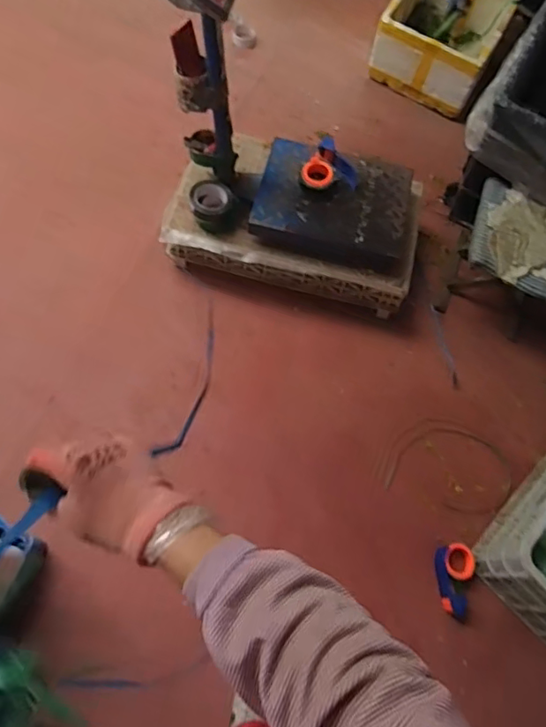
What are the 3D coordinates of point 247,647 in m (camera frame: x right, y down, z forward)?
(-0.015, 0.189, 0.404)

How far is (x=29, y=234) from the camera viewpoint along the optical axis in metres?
1.710

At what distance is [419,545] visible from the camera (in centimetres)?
145.4

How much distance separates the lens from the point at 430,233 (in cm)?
173.0

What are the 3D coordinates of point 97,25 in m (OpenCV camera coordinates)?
(-0.633, -1.223, 1.972)

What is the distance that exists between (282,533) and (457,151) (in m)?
1.289

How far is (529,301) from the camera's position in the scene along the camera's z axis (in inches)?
64.65

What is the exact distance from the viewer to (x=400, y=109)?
5.976ft

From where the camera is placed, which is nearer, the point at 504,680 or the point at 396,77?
the point at 504,680

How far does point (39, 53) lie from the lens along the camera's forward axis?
6.651 ft

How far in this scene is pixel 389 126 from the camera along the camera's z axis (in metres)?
1.804

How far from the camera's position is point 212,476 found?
147.9 cm

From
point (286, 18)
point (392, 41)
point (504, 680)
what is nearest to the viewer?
point (504, 680)

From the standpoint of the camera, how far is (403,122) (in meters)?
1.790

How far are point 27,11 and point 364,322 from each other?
1730 mm

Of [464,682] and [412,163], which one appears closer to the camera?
[464,682]

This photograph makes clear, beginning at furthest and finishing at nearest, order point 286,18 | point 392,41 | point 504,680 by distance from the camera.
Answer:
point 286,18
point 392,41
point 504,680

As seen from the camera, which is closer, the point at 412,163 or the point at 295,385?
the point at 295,385

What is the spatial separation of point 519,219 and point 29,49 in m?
1.839

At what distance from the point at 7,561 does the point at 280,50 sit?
6.015 feet

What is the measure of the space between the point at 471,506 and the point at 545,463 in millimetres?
228

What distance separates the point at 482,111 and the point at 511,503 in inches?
41.27

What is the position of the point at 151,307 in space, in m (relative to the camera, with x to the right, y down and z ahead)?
(-0.337, -0.161, 1.599)
